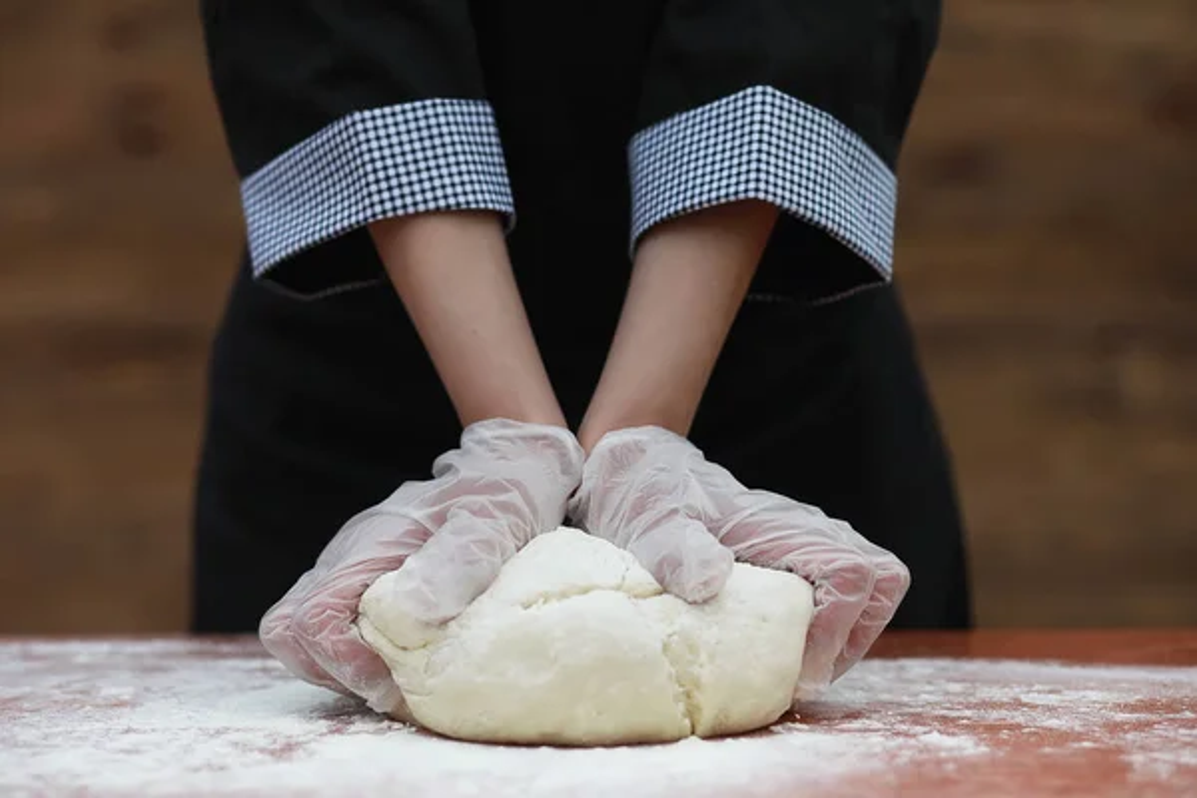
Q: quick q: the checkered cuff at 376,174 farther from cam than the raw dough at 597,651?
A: Yes
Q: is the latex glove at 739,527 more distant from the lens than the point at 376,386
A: No
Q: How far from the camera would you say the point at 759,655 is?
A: 1.06 metres
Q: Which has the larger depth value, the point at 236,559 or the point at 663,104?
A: The point at 236,559
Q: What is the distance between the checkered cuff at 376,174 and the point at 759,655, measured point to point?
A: 0.35 metres
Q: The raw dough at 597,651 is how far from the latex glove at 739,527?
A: 0.11 metres
